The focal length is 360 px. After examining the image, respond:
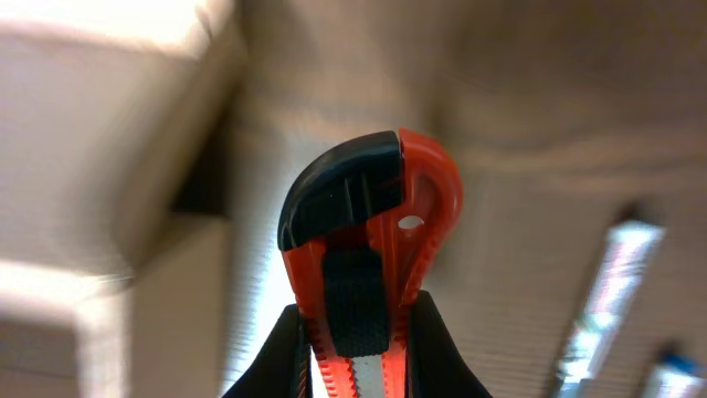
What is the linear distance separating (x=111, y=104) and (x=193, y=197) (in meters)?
0.07

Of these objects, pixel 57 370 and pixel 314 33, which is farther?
pixel 57 370

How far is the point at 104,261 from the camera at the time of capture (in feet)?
0.77

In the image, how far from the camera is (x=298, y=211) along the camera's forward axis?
0.263ft

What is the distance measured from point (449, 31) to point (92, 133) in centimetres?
22.0

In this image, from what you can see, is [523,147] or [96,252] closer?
[523,147]

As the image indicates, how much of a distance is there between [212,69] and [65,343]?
0.710 ft

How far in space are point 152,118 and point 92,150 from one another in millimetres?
46

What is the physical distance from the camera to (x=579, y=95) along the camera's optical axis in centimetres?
19.6

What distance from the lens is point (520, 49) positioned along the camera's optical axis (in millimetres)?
194

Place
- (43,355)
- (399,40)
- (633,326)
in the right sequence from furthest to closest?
(43,355) > (633,326) > (399,40)

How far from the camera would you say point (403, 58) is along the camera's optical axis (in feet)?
0.65

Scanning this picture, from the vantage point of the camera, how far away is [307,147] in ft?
0.69

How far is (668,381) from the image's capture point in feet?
0.68

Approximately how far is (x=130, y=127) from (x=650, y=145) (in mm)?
302

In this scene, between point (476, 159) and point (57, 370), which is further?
point (57, 370)

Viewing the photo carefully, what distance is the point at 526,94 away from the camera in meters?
0.20

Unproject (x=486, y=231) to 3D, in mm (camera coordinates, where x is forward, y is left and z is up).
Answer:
(213, -81, -20)

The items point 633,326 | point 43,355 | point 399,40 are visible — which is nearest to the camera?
point 399,40

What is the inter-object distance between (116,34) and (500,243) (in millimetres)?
256

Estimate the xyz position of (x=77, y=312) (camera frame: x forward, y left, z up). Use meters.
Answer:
(0.242, 0.186, -0.079)

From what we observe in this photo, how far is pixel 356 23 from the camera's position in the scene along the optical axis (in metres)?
0.20

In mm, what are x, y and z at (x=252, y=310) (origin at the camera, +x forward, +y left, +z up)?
(234, 64, -74)
